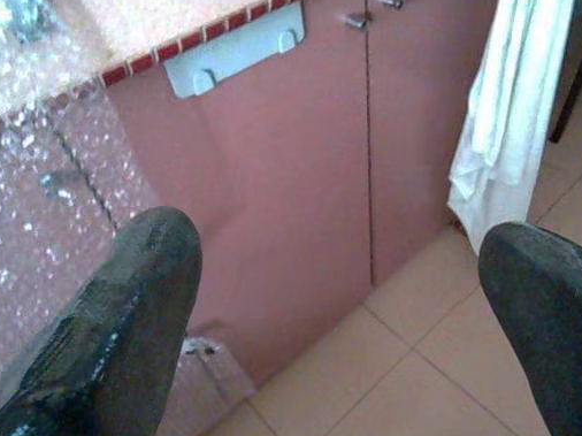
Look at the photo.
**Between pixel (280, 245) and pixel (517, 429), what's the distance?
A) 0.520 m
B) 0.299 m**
A

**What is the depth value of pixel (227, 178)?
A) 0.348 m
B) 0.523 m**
B

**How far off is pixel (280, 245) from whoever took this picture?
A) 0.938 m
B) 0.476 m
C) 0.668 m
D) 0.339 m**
C

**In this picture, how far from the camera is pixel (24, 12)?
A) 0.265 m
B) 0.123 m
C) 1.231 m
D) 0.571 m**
A

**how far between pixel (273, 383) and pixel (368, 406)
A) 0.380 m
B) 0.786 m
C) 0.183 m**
C

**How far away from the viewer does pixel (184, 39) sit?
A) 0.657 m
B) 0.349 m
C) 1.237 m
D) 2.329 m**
B

